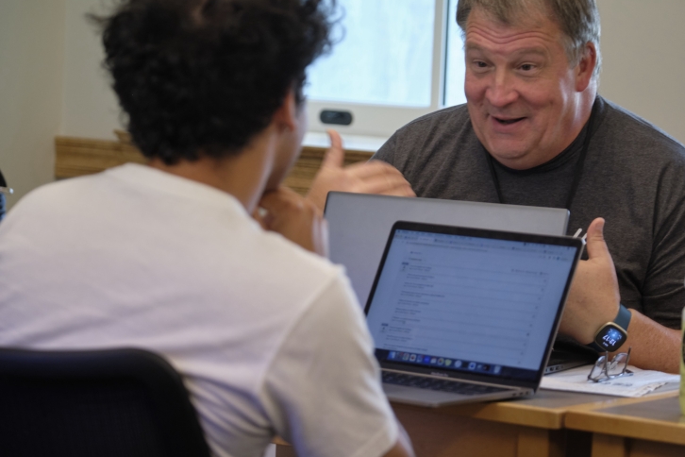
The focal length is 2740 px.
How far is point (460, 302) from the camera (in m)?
3.889
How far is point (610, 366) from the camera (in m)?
4.046
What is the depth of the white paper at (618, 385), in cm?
396.4
